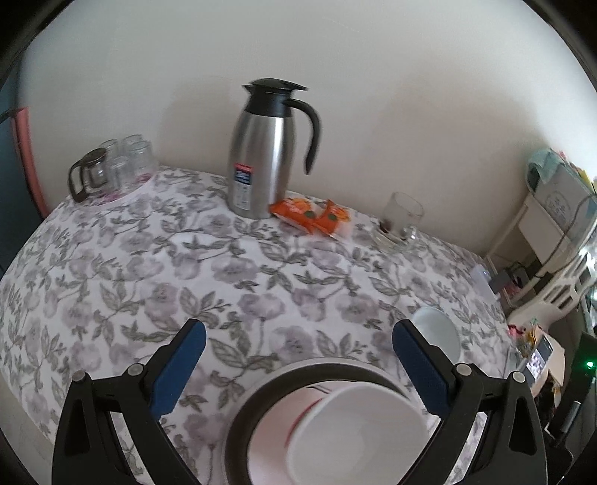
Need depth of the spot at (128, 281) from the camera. ~0.301 metres
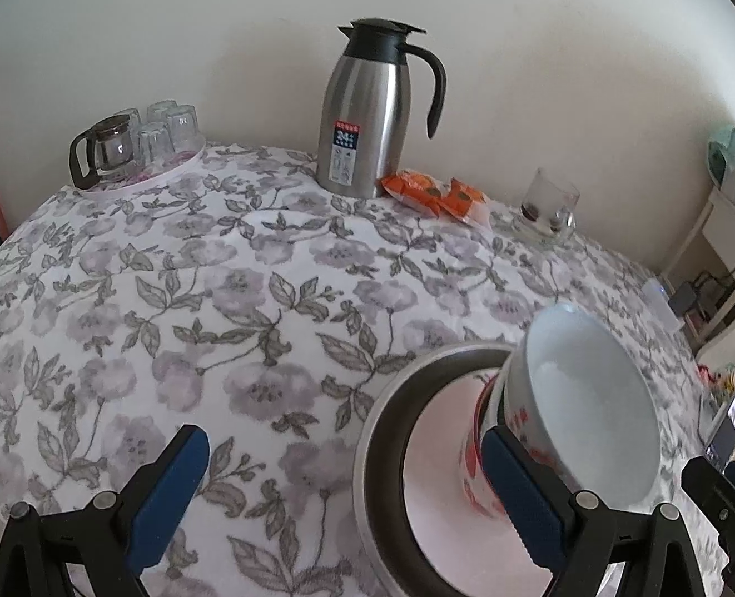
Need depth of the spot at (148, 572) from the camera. ~0.142 metres
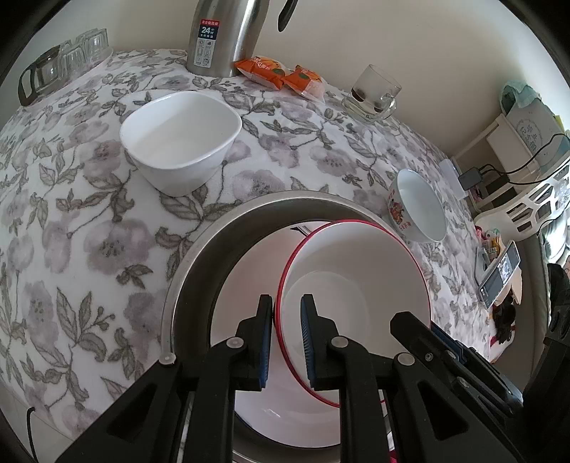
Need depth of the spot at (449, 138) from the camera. ~0.502 metres
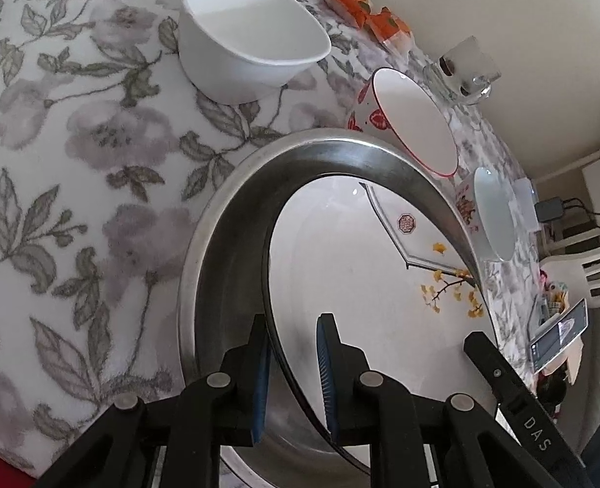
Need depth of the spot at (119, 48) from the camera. ~0.170 metres
